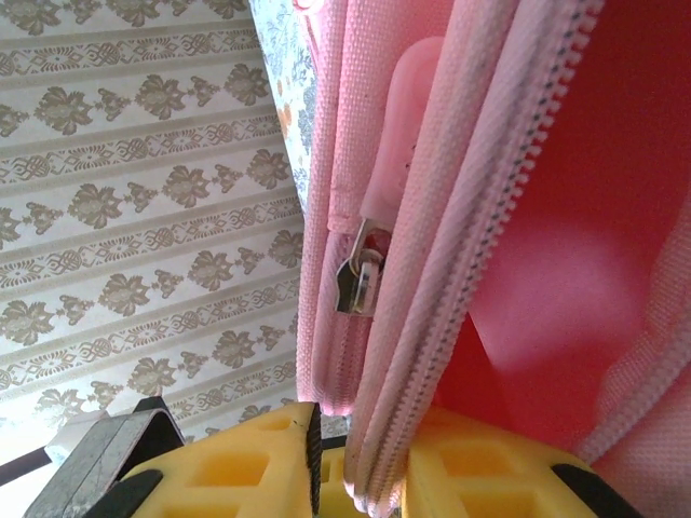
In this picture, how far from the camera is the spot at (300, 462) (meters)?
Estimated at 0.066 meters.
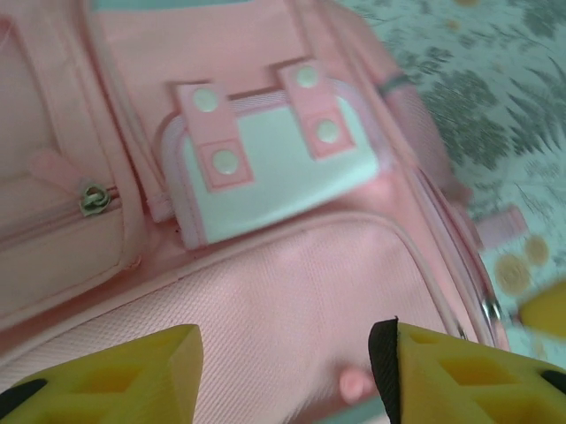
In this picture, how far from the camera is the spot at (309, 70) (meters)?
Estimated at 0.193 meters.
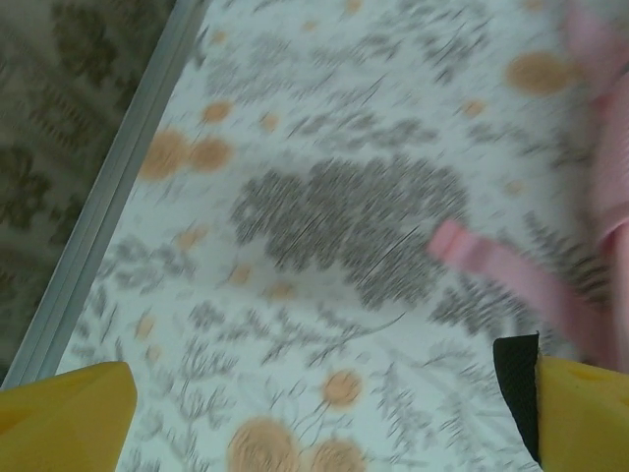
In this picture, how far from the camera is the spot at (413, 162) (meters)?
Estimated at 0.257 meters.
